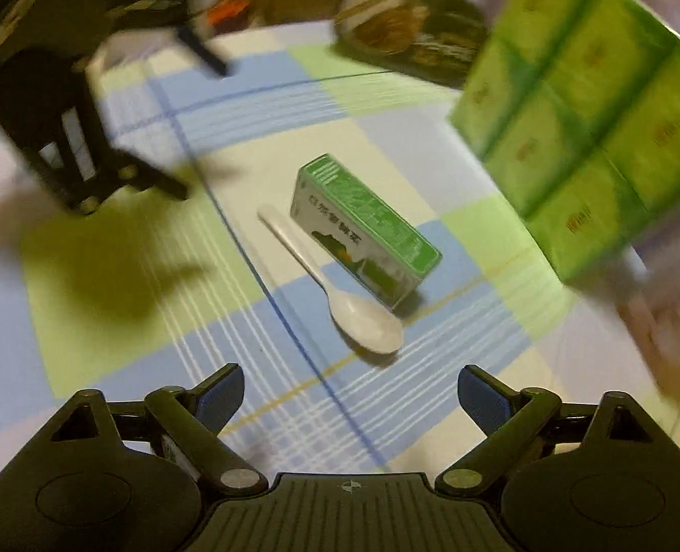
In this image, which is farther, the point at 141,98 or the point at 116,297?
the point at 141,98

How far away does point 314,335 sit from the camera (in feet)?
0.83

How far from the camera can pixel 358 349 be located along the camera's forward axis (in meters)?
0.25

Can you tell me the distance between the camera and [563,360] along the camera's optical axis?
0.977 ft

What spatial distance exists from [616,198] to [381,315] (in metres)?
0.23

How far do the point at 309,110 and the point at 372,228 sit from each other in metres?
0.19

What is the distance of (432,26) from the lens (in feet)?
1.27

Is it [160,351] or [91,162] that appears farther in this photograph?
[160,351]

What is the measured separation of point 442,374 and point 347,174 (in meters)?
0.16

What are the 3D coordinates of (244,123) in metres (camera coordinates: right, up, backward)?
(-0.089, 0.142, -0.331)

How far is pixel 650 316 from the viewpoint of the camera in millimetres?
307

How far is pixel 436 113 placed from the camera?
41.5cm

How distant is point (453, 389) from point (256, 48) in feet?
1.39

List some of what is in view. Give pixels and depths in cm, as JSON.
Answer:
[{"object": "small green carton", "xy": [362, 227], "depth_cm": 24.2}, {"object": "white plastic spoon", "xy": [366, 323], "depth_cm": 25.1}, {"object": "dark noodle bowl", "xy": [413, 30], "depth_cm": 39.1}]

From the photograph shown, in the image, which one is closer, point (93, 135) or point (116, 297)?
point (93, 135)

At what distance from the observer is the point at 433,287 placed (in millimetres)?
295

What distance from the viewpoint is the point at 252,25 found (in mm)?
892

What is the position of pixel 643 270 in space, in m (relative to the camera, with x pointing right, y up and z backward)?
(0.403, 0.009, -0.391)
